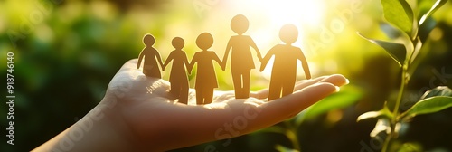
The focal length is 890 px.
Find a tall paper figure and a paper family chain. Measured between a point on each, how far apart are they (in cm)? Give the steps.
Tall paper figure: pixel (240, 56), depth ≈ 66.6 cm
Paper family chain: pixel (238, 63), depth ≈ 67.0 cm
Gap across the image ≈ 0.6 cm
Depth gap = 67.0 − 66.6 = 0.4 cm
Total distance = √(gap across the image² + depth gap²) = √(0.6² + 0.4²) = 0.7 cm
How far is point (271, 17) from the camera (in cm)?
90.5
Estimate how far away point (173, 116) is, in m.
0.622
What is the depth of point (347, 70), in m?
0.843
